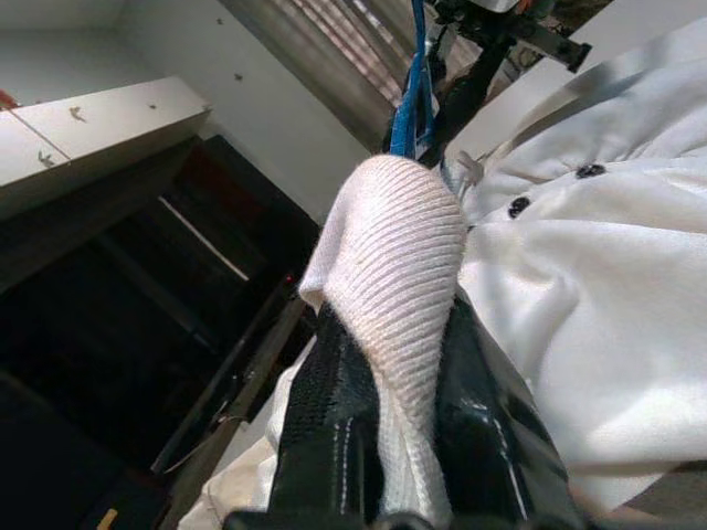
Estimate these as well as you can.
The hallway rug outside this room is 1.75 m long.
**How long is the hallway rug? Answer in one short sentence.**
The hallway rug is 1.75 m long.

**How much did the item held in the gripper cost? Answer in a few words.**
Can't tell from the photo.

**How far is the white ribbed collar near 392,244 from me, looking through this camera? I need it in mm.**
66 millimeters

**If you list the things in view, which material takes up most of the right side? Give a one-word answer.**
Fabric

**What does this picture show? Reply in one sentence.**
A black gripper holds a piece of white ribbed fabric, with more white cloth to the right and a dark area with a pale cabinet above it to the left.

